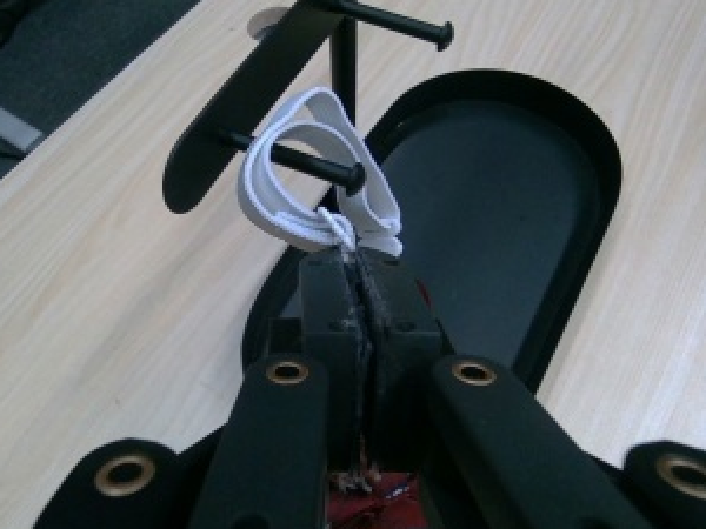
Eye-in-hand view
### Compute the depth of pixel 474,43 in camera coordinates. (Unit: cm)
The depth is 42.4 centimeters.

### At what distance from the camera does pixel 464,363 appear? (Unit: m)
0.078 meters, roughly.

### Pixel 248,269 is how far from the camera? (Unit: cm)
Roughly 33.0 centimeters from the viewpoint.

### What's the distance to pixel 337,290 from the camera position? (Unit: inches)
The depth is 3.7 inches.

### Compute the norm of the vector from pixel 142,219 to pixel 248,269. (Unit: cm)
Estimated: 9.0 centimeters.

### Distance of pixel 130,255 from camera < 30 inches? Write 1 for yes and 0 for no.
1

